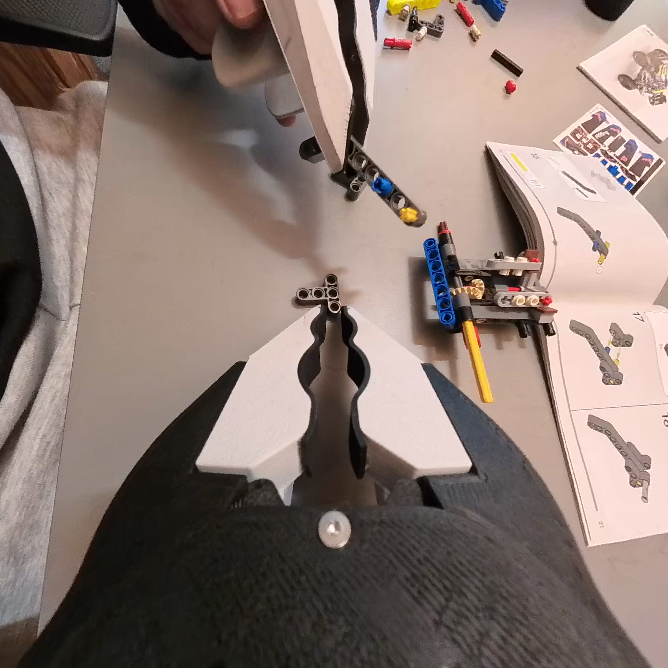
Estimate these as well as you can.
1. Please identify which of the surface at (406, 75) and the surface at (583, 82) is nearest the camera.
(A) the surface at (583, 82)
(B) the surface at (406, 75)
(B)
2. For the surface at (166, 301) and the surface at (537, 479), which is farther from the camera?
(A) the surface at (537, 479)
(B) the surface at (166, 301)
(B)
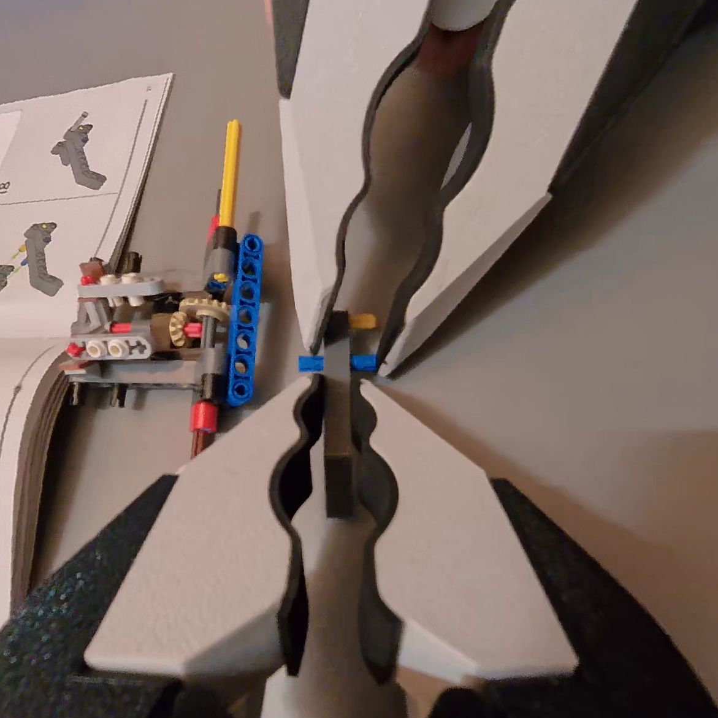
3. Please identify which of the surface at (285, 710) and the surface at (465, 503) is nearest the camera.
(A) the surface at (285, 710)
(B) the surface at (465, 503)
(B)
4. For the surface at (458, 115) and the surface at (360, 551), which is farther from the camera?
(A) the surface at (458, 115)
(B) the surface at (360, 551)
(A)
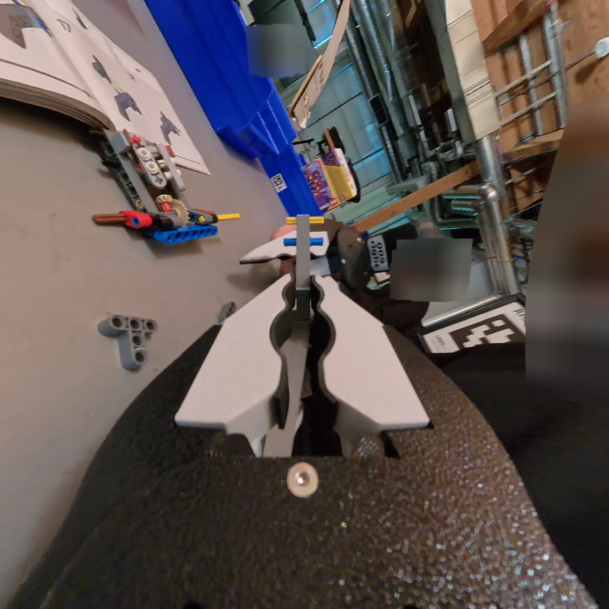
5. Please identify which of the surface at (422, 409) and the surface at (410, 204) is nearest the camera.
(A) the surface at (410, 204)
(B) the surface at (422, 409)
(B)
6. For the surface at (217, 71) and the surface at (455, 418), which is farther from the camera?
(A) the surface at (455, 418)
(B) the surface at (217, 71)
(B)
